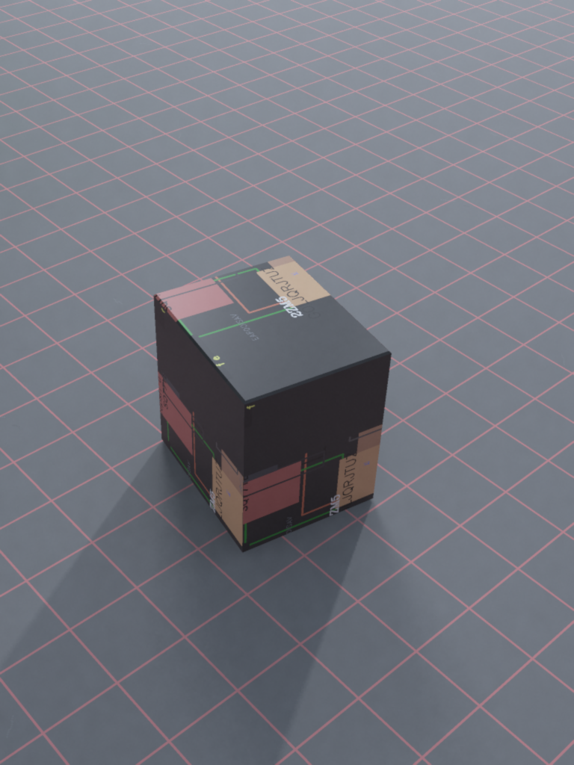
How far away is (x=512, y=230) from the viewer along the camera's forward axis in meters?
0.57

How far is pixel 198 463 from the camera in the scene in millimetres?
395

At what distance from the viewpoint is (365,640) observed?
354 millimetres

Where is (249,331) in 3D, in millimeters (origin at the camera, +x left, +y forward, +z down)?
(13, 364, -18)

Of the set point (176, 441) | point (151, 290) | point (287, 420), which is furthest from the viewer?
point (151, 290)

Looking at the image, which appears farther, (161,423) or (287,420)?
(161,423)

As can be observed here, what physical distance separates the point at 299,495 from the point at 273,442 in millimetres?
34

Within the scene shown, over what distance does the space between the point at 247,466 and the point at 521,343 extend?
0.622ft

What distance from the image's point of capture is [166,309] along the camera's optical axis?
374 mm

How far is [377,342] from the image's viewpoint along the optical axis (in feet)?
1.19

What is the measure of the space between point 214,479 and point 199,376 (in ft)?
0.14

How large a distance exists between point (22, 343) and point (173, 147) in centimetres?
20.6

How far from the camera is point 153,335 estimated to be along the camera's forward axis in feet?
1.58

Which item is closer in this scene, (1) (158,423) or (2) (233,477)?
(2) (233,477)

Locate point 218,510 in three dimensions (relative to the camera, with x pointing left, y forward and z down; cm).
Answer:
(2.6, 39.1, 4.9)

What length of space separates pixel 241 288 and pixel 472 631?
149 millimetres

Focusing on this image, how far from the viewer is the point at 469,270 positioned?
21.07 inches

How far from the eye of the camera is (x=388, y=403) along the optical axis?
45.1 centimetres

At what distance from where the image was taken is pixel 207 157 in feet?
2.04

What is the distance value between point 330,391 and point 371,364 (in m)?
0.02

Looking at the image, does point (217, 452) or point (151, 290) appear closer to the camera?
point (217, 452)

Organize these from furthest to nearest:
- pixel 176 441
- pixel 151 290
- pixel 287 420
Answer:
pixel 151 290 > pixel 176 441 > pixel 287 420

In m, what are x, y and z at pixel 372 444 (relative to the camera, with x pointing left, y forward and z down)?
(-0.032, 0.384, 0.023)
